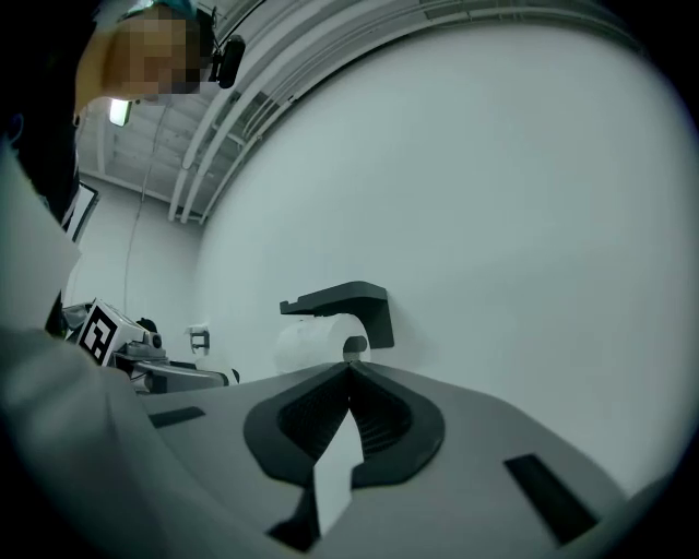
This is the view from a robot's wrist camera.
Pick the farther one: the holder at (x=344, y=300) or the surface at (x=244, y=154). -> The surface at (x=244, y=154).
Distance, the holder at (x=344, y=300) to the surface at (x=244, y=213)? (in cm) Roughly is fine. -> 89 centimetres.
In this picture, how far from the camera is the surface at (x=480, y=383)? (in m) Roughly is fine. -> 0.17 metres.
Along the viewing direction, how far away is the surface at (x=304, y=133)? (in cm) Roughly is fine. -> 61 centimetres.
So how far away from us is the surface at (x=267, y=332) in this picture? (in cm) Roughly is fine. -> 45 centimetres.
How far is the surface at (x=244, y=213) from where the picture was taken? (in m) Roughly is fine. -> 0.78 metres.
